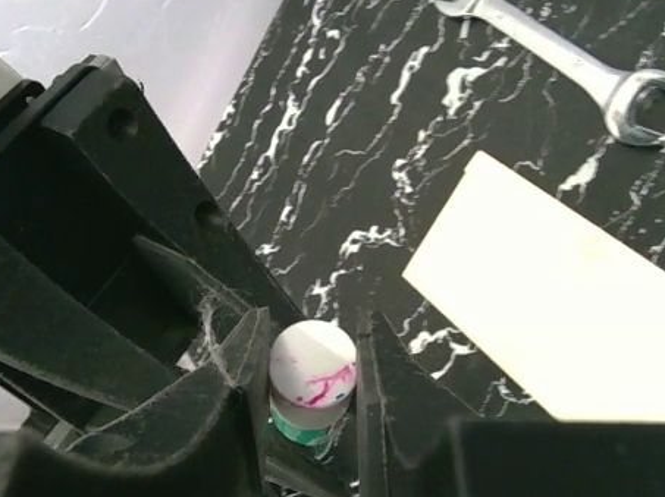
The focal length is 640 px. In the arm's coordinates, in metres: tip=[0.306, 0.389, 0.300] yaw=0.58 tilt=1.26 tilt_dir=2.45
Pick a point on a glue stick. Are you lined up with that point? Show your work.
Glue stick: pixel (311, 371)
Where the gripper would land if lowered straight down: (316, 325)
Error right in the picture ~ 0.006 m
Error up in the picture ~ -0.012 m
Picture right, in the arm's axes = (cos(yaw), sin(yaw)) = (cos(0.58), sin(0.58)) = (0.836, 0.548)
Picture up, in the arm's axes = (-sin(yaw), cos(yaw)) = (-0.548, 0.836)
Move = error right * picture right + error up * picture up = 0.006 * (0.836, 0.548) + (-0.012) * (-0.548, 0.836) = (0.012, -0.007) m
Target = tip + move = (0.306, 0.389) + (0.012, -0.007) = (0.318, 0.382) m
Distance to move = sqrt(0.012**2 + (-0.007)**2) = 0.014 m
Lined up (within 0.02 m)? 0.014 < 0.02, so yes
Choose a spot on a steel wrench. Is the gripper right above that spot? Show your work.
Steel wrench: pixel (615, 88)
Where the gripper would land if lowered straight down: (316, 325)
Error right in the picture ~ -0.007 m (measured in the arm's xy plane; from this camera angle, the point appears right of the landing spot)
Error up in the picture ~ 0.175 m
Picture right, in the arm's axes = (cos(yaw), sin(yaw)) = (cos(0.58), sin(0.58)) = (0.836, 0.548)
Picture up, in the arm's axes = (-sin(yaw), cos(yaw)) = (-0.548, 0.836)
Move = error right * picture right + error up * picture up = -0.007 * (0.836, 0.548) + 0.175 * (-0.548, 0.836) = (-0.102, 0.142) m
Target = tip + move = (0.306, 0.389) + (-0.102, 0.142) = (0.204, 0.531) m
Distance to move = sqrt((-0.102)**2 + 0.142**2) = 0.175 m
Lined up (within 0.02 m)? 0.175 >= 0.02, so no
